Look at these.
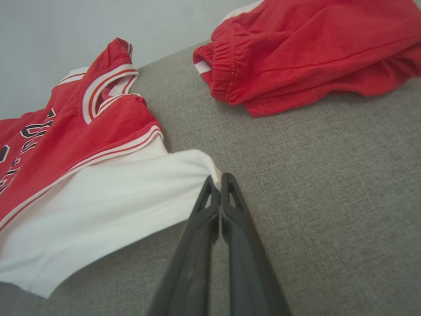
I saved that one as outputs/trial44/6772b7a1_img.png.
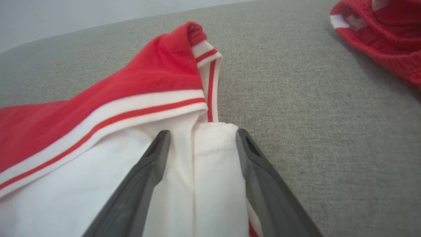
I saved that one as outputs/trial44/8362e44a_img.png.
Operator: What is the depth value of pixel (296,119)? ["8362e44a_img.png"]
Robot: 0.108 m
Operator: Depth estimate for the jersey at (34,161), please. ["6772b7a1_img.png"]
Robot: 0.200 m
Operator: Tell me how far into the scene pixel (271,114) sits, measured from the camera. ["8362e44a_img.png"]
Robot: 0.112 m
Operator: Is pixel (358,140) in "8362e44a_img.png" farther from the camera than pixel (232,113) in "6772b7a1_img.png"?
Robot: no
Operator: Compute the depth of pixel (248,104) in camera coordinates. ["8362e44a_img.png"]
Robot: 0.120 m
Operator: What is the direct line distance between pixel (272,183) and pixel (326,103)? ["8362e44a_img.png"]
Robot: 0.077 m
